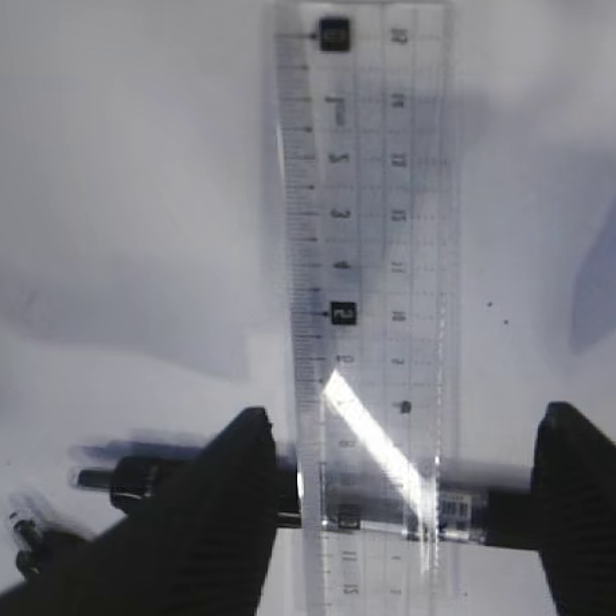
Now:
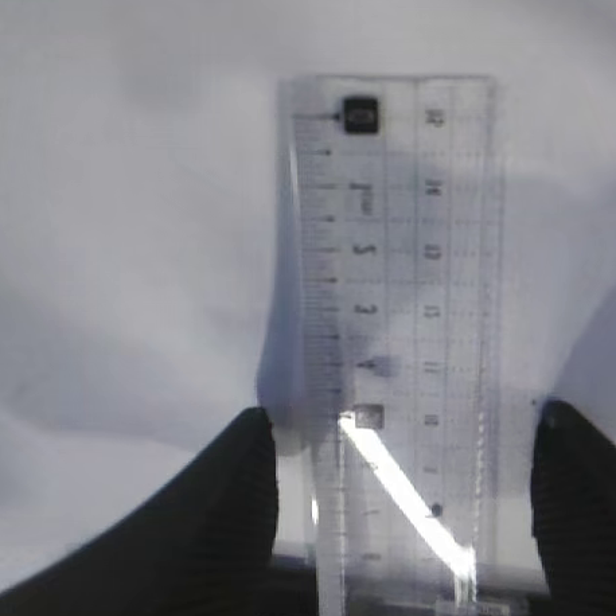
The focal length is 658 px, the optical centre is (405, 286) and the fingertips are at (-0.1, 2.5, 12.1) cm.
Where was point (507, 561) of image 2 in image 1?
[469, 455]
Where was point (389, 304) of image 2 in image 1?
[361, 210]
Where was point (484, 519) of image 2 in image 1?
[448, 413]
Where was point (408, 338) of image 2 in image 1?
[378, 240]
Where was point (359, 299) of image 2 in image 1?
[335, 205]
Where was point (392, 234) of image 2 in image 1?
[362, 144]
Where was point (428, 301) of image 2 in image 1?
[395, 206]
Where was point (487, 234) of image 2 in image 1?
[445, 145]
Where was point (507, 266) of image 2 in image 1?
[463, 176]
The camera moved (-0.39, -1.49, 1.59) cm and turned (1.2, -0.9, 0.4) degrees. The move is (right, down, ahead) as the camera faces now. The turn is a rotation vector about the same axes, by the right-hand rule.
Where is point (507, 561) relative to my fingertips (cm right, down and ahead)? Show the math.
Same point in image 1: (469, 455)
Lens distortion: small
Corrected for the turn = (469, 455) rotated by (-1.2, 0.9, -0.4) degrees = (481, 470)
Disparity in y = 470 - 561 = -91 px
Pixels from centre = 470 - 286 = 184 px
Depth = (focal length · move down - pixels from centre · move ahead) / disparity = (658 · (-1.49) - 184 · 1.59) / (-91) = (-980.42 - 292.56) / (-91) = -1272.98 / (-91) = 14.0 cm
Right of the camera = (x - centre x) · depth / focal length = (507 - 405) · 14.0 / 658 = 2.2 cm
Down from the camera = (y - centre y) · depth / focal length = (561 - 286) · 14.0 / 658 = 5.9 cm
Offset = (right, down, depth) - fingertips = (2.2, 5.9, 14.0) - (-0.1, 2.5, 12.1) = (2.3, 3.4, 1.9) cm
If I closed now, would that point be between the fingertips? no
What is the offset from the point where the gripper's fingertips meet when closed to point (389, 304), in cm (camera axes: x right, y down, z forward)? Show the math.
Same point in image 1: (361, 210)
Lens distortion: small
Corrected for the turn = (361, 210) rotated by (-1.2, 0.9, -0.4) degrees = (371, 224)
Disparity in y = 224 - 304 = -80 px
Pixels from centre = 224 - 286 = -62 px
Depth = (focal length · move down - pixels from centre · move ahead) / disparity = (658 · (-1.49) - (-62) · 1.59) / (-80) = (-980.42 - (-98.58)) / (-80) = -881.84 / (-80) = 11.0 cm
Right of the camera = (x - centre x) · depth / focal length = (389 - 405) · 11.0 / 658 = -0.3 cm
Down from the camera = (y - centre y) · depth / focal length = (304 - 286) · 11.0 / 658 = 0.3 cm
Offset = (right, down, depth) - fingertips = (-0.3, 0.3, 11.0) - (-0.1, 2.5, 12.1) = (-0.2, -2.2, -1.1) cm
If I closed now, would that point be between the fingertips? no
